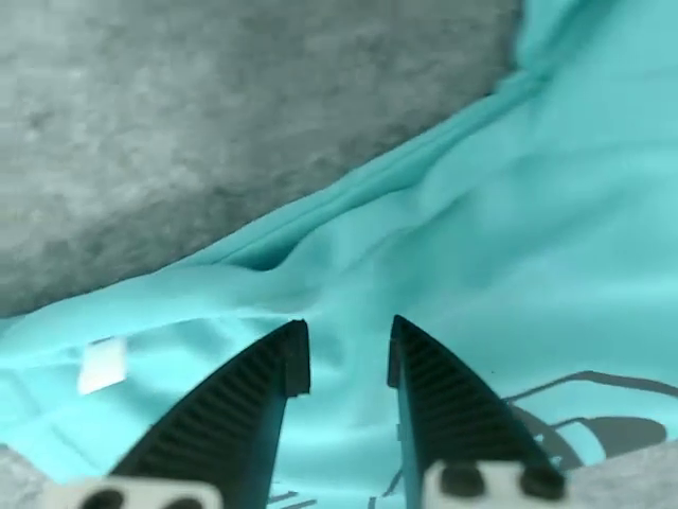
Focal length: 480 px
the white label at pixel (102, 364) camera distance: 124 mm
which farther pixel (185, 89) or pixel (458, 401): Pixel (185, 89)
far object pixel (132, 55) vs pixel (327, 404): Pixel (327, 404)
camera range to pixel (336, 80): 123 mm
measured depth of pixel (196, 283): 124 mm
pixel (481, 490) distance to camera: 73 mm
